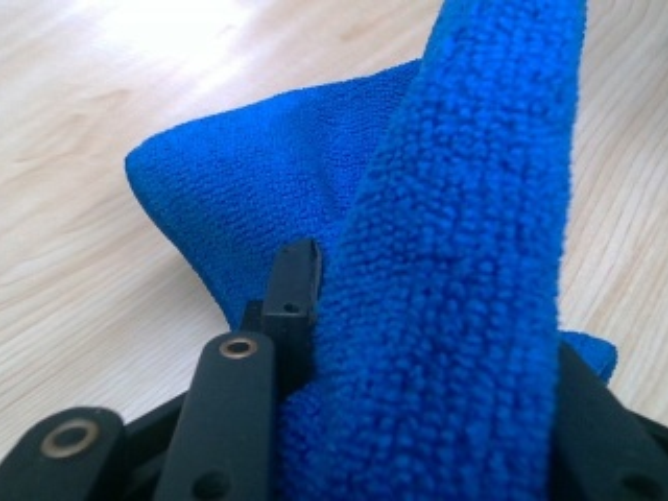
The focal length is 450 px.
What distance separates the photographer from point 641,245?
0.202 metres

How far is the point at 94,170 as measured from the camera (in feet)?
0.656

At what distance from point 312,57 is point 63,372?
0.191 m

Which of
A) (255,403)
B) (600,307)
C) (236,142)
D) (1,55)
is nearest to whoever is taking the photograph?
(255,403)

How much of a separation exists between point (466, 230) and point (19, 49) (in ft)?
0.891

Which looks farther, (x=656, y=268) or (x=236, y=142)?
(x=656, y=268)

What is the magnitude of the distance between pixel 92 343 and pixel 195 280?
4.4 cm

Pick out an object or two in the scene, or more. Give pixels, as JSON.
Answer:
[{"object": "cloth", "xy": [456, 241]}]

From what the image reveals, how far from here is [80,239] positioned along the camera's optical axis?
184mm

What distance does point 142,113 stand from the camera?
217mm

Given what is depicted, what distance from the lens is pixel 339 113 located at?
15.5 cm

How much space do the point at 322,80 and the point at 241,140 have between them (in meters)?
0.113

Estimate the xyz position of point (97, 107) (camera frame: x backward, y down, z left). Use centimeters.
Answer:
(-21.7, -7.1, 11.7)

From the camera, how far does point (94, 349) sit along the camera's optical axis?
163 millimetres

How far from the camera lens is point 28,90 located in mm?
219

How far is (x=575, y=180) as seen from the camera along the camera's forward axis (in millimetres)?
217

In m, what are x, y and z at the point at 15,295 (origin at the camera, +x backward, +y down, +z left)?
(-0.170, 0.018, 0.125)
